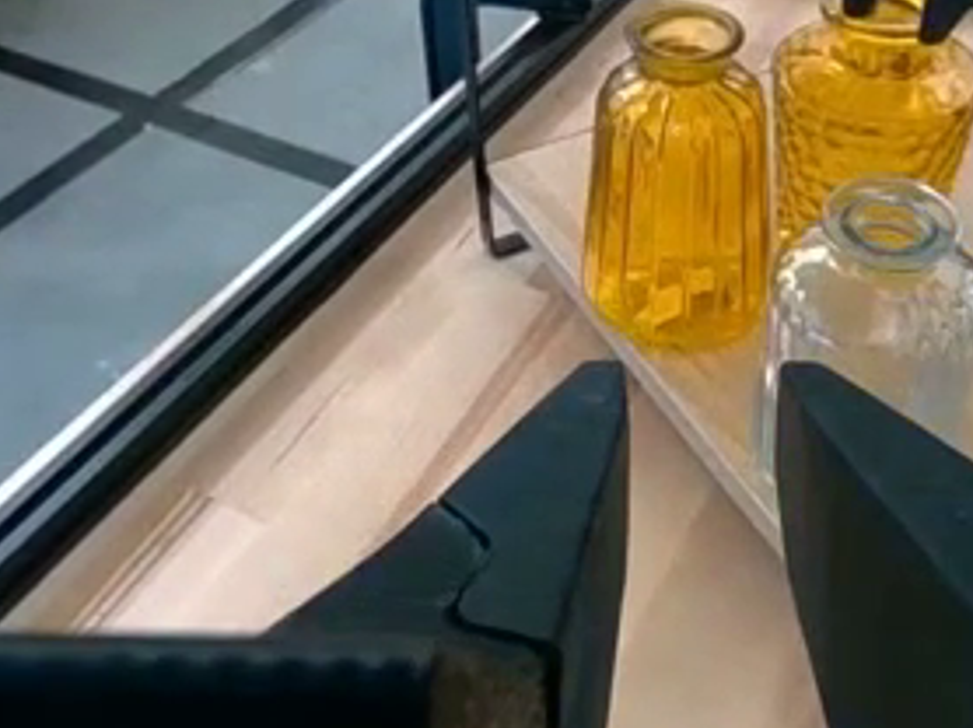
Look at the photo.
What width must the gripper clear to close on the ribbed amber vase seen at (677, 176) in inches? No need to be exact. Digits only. 2
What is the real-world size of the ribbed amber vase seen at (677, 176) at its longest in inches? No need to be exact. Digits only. 5
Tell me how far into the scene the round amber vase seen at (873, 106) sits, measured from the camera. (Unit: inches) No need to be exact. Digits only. 14
